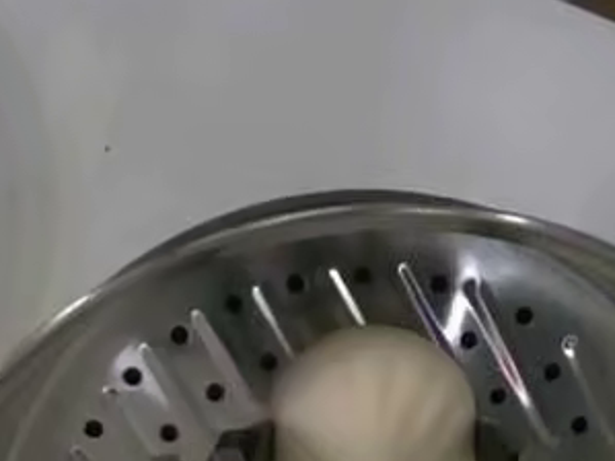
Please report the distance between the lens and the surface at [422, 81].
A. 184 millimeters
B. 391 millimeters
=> B
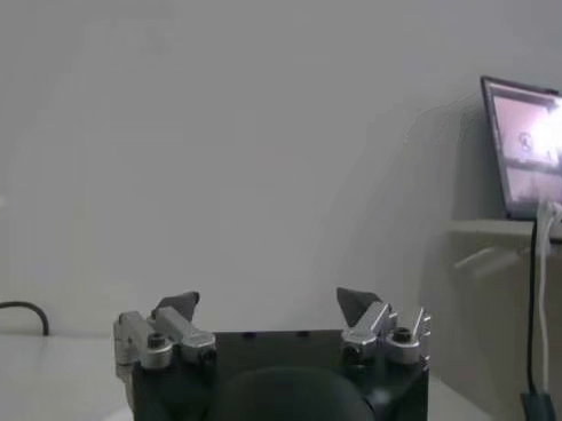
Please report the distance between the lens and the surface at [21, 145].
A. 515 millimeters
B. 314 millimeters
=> A
